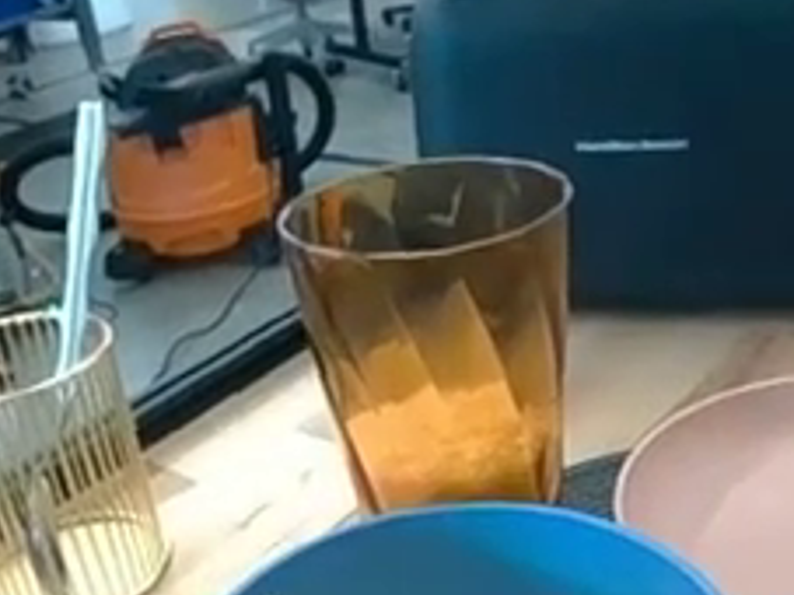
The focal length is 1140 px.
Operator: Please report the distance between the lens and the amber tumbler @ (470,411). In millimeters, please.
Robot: 347
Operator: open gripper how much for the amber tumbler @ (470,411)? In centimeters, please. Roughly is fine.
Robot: 8
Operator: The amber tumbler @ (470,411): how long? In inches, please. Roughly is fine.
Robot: 5
